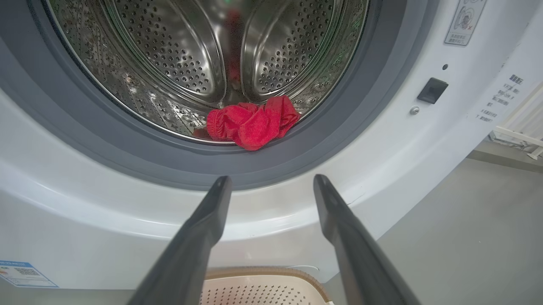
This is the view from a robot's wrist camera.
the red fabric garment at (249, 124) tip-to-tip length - 11.9 cm
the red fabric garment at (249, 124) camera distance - 24.0 cm
